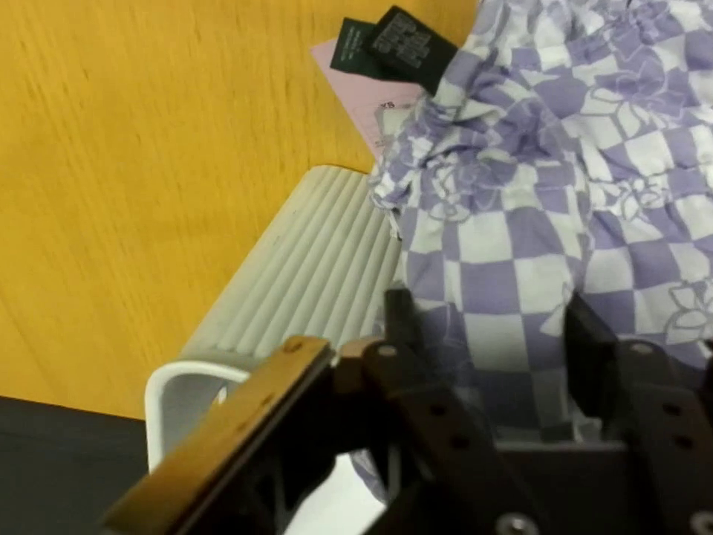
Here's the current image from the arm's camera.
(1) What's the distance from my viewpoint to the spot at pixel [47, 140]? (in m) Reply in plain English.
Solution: I'd say 0.348 m.
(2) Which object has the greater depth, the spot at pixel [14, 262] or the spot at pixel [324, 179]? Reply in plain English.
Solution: The spot at pixel [14, 262] is farther.
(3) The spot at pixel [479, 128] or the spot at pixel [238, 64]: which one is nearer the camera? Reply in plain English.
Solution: Looks like the spot at pixel [479, 128].
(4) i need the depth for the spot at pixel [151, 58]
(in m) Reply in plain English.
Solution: Approximately 0.297 m.
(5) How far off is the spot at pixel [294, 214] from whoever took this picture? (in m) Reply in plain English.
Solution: 0.256 m, roughly.
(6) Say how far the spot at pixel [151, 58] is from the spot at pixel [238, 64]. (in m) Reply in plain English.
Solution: approx 0.050 m
